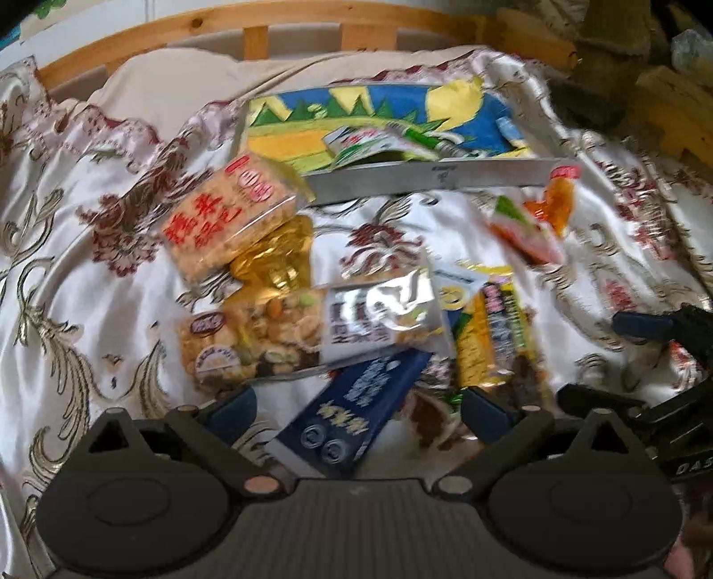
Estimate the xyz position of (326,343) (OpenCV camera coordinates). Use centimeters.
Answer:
(-1.5, 1.5, 14.8)

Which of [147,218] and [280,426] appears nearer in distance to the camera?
[280,426]

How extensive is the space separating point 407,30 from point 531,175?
497 mm

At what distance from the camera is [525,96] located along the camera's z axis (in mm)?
376

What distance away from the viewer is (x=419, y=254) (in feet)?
0.770

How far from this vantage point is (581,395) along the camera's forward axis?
0.463 ft

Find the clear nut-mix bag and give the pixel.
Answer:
(285, 339)

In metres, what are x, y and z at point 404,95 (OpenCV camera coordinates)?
(0.066, -0.321, 0.416)

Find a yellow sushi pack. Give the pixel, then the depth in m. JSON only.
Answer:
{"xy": [495, 339], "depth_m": 0.193}

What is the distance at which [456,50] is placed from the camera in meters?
0.483

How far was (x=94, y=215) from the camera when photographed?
8.00 inches

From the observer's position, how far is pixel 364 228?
0.240 metres

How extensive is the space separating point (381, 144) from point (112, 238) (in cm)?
23.8

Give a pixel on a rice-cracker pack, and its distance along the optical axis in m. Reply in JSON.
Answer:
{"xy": [227, 223], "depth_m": 0.207}

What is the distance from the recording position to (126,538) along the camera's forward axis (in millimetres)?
35

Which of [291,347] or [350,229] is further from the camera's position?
[350,229]

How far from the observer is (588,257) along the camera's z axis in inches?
10.17

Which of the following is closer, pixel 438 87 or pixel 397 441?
pixel 397 441

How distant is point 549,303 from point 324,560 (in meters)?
0.241

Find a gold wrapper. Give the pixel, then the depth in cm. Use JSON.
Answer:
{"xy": [276, 258], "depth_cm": 20.9}

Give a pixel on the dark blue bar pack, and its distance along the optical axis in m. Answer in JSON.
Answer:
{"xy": [357, 410], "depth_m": 0.158}

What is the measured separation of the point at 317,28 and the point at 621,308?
0.659 m
